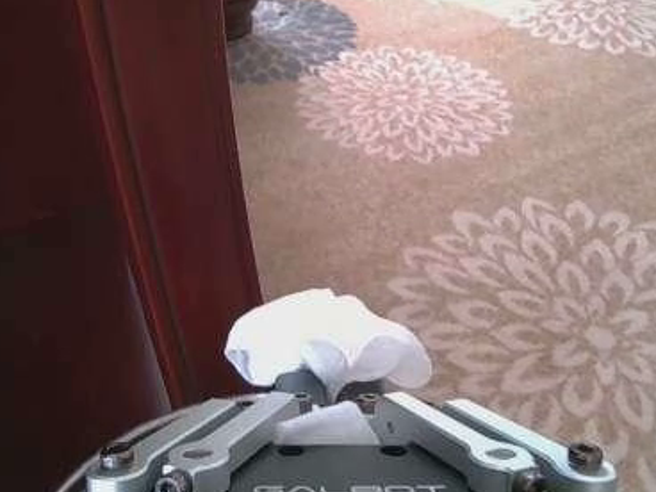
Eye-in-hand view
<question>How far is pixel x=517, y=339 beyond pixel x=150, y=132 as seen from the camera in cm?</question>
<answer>~39.3 centimeters</answer>
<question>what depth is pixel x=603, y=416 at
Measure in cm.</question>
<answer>~68.2 centimeters</answer>
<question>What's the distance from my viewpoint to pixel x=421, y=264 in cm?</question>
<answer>~82.6 centimeters</answer>
